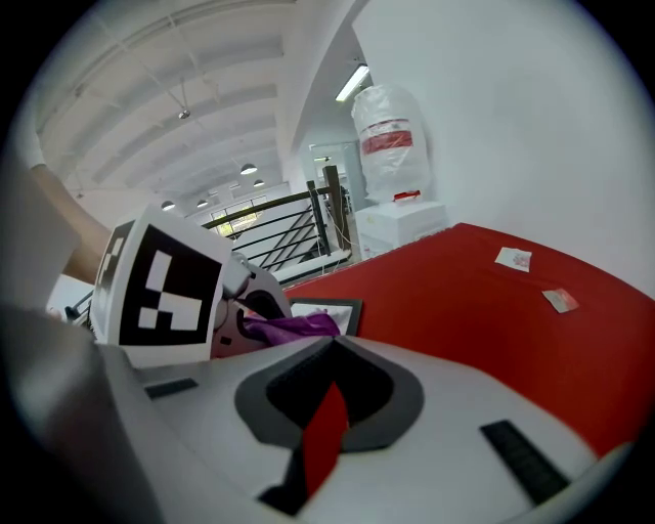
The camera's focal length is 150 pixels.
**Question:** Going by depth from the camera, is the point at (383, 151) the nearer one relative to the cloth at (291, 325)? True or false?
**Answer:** False

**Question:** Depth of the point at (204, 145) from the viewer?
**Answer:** Approx. 3.09 m

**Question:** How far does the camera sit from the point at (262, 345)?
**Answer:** Approx. 0.15 m

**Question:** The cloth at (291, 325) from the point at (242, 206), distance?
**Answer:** Approx. 6.09 m

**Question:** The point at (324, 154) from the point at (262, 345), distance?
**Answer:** Approx. 4.77 m

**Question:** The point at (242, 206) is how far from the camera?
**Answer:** Approx. 4.99 m

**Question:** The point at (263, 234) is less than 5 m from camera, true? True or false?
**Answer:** True

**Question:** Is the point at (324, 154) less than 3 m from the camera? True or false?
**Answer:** False

